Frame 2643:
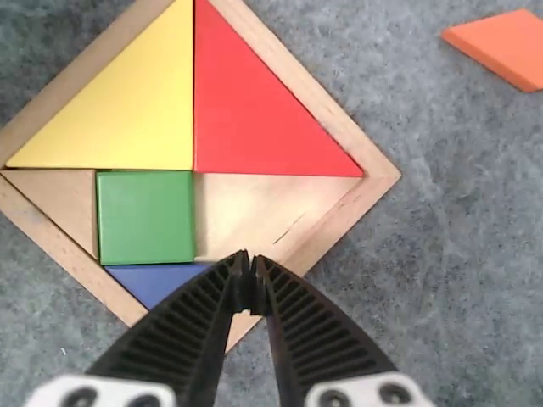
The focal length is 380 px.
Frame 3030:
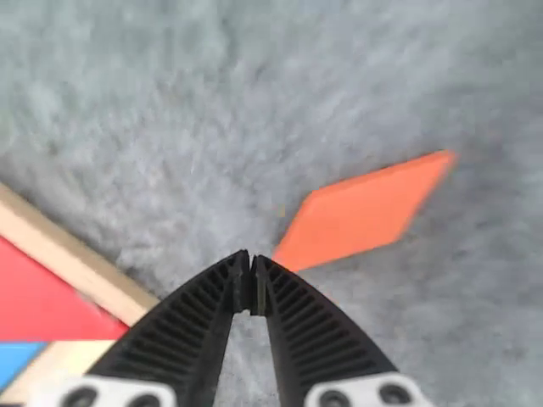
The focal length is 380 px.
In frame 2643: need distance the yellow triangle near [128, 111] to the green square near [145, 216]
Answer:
1.6 inches
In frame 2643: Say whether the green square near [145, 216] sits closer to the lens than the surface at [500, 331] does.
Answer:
Yes
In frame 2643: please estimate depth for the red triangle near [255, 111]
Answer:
6.1 inches
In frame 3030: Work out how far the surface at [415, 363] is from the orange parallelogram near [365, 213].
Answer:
3.2 inches
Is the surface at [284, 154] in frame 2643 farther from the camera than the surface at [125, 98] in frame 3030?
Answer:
Yes
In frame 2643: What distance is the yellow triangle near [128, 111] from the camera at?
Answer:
5.9 inches
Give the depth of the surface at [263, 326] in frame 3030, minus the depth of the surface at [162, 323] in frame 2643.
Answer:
2.7 inches
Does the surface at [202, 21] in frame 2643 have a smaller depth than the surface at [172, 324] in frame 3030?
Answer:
No
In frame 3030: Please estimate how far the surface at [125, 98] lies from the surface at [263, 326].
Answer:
4.1 inches
